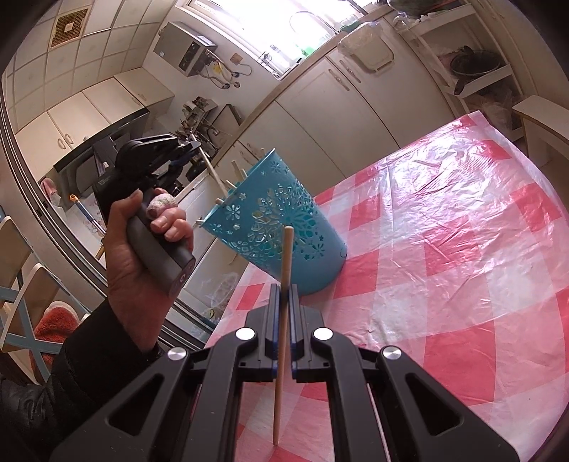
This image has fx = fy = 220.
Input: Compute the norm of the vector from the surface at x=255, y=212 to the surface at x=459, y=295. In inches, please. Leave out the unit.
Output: 7.7
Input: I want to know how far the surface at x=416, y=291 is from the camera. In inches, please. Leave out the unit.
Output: 6.4
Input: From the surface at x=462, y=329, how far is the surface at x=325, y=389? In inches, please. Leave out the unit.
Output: 4.8
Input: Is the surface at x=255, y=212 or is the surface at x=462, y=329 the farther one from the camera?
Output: surface at x=255, y=212
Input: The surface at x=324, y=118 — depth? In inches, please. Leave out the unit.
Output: 40.0
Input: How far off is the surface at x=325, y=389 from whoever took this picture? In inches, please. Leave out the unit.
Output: 6.1
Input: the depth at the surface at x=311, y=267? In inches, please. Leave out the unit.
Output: 9.9
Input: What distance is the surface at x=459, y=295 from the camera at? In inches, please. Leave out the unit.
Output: 4.9
